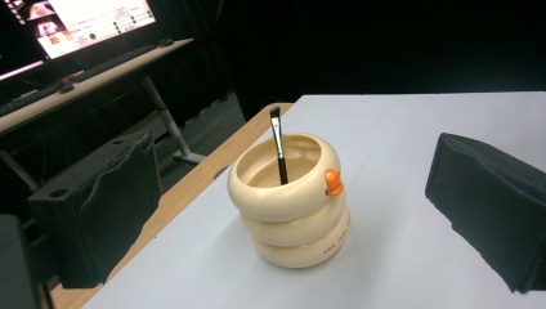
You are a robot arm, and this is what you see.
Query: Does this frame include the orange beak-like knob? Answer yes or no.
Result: Yes
